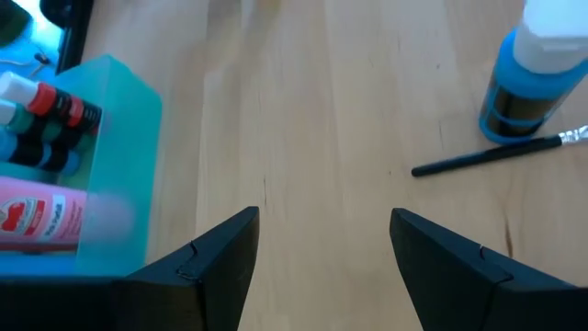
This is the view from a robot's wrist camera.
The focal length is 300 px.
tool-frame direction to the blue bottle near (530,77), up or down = up
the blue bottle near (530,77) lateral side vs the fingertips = right
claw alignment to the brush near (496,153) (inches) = right by 4.5; up by 0.1
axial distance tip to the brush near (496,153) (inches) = 3.1
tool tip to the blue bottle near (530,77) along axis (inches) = 1.3
